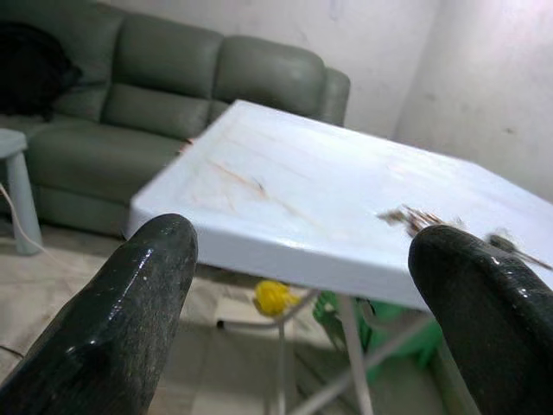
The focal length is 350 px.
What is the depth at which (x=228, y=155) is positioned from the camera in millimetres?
537

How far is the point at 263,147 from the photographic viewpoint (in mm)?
627

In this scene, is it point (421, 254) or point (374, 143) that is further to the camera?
point (374, 143)

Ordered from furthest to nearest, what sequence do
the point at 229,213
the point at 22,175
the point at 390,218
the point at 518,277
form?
the point at 22,175 → the point at 390,218 → the point at 229,213 → the point at 518,277

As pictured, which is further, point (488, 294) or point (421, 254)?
point (421, 254)

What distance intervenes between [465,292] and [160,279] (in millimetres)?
67

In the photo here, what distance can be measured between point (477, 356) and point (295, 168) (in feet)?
1.614

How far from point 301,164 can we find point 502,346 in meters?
0.530

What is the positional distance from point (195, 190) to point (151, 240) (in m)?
0.318

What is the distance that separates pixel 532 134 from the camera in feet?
3.282

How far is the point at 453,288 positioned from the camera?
0.083 m

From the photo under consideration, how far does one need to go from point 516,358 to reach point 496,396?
1.1 cm

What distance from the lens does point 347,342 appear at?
644mm

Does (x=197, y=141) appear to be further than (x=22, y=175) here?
No

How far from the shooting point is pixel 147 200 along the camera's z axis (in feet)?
1.121

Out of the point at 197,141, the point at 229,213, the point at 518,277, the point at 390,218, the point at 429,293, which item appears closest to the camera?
the point at 518,277

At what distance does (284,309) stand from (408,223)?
0.884 meters

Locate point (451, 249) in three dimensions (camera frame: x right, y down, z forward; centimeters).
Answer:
(4.2, 1.0, 8.5)

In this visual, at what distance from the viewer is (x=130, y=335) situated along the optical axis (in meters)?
0.061

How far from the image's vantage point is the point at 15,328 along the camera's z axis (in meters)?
0.973

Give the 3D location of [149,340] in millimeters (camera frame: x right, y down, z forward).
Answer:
(-26, 26, 70)

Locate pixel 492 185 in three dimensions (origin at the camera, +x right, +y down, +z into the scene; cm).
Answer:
(48.0, -4.9, 78.7)

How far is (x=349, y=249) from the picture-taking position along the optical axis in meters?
0.355
